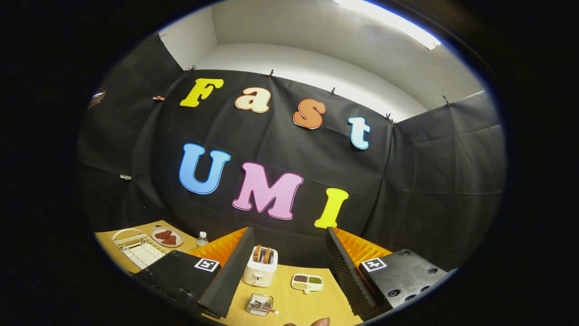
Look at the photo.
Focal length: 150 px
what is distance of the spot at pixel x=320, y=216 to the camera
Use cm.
Approx. 81.2 centimetres.

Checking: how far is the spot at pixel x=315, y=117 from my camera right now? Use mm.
Approx. 890 millimetres.

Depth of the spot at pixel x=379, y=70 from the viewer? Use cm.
Approx. 137.1 centimetres.

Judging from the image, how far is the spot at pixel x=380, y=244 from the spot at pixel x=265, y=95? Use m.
Approx. 1.370 metres.

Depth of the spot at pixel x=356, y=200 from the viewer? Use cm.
Approx. 86.1 centimetres.

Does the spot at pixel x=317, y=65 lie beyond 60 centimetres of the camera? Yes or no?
Yes.

